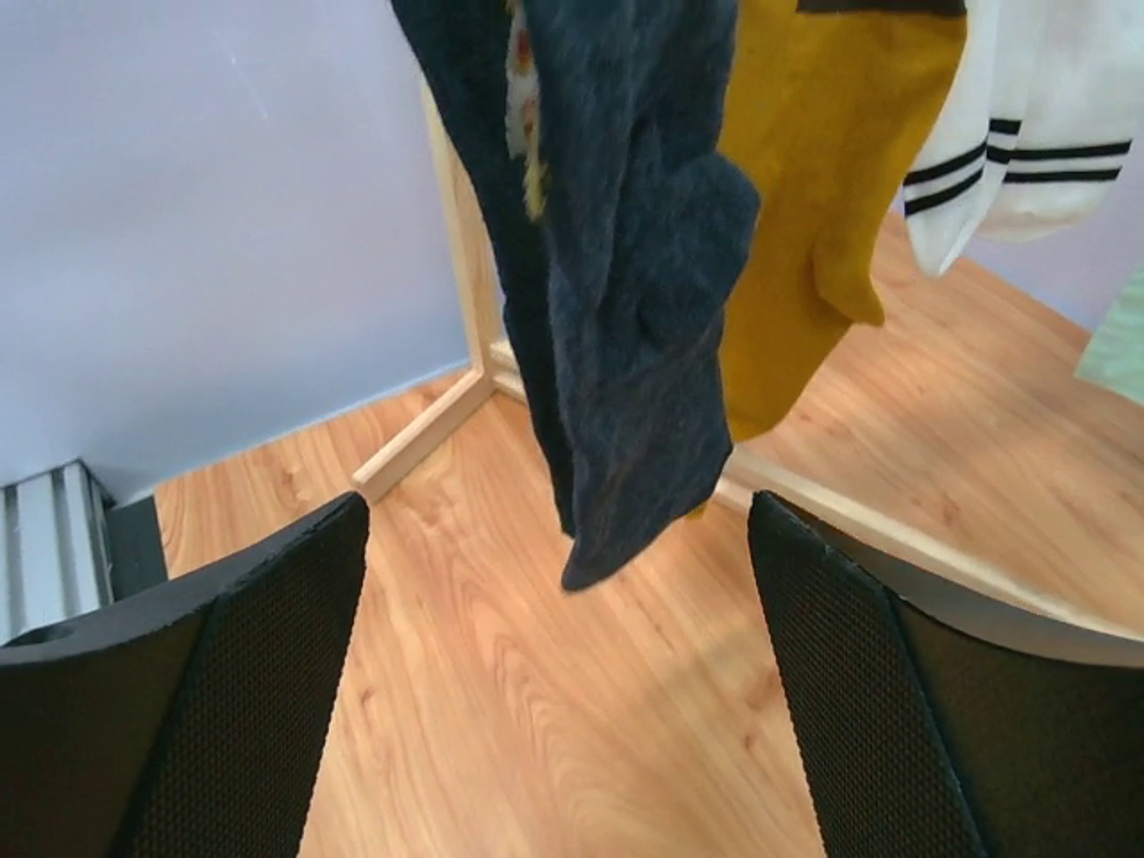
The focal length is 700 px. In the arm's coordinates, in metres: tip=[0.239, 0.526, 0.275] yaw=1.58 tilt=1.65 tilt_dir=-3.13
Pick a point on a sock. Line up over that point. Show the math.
Sock: pixel (848, 126)
Going straight down, the gripper lands at: (580, 841)
Error right in the image ≈ 0.108 m
Error up in the image ≈ 0.173 m
Image right, in the arm's axes = (cos(yaw), sin(yaw)) = (cos(1.58), sin(1.58)) = (-0.009, 1.000)
Image up, in the arm's axes = (-sin(yaw), cos(yaw)) = (-1.000, -0.009)
Move = error right × image right + error up × image up = 0.108 × (-0.009, 1.000) + 0.173 × (-1.000, -0.009) = (-0.174, 0.106) m
Target = tip + move = (0.239, 0.526) + (-0.174, 0.106) = (0.065, 0.632) m
Distance to move = √((-0.174)² + 0.106²) = 0.204 m
Lined up already (within 0.02 m)? 0.204 ≥ 0.02, so no
